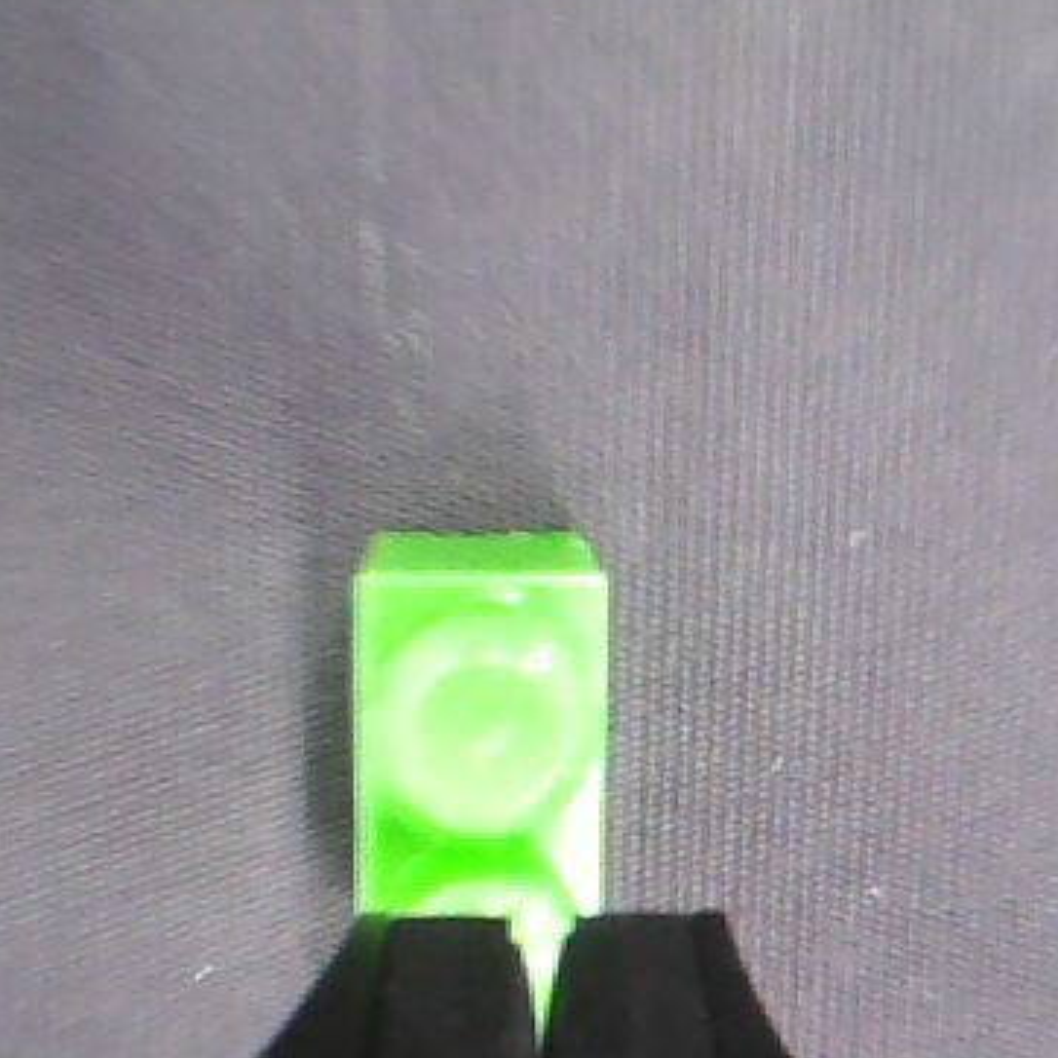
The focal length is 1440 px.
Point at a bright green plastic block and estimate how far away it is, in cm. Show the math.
Pixel: (477, 641)
Endpoints: (358, 770), (603, 770)
Span in pixels = 603 − 358 = 245 px
True span ≈ 2.9 cm
Distance from the camera = focal length × true span ÷ span in pixels = 1440 × 2.9 ÷ 245 = 17.0 cm
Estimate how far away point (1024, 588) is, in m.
0.201
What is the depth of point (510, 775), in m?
0.158
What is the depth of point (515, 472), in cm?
20.1
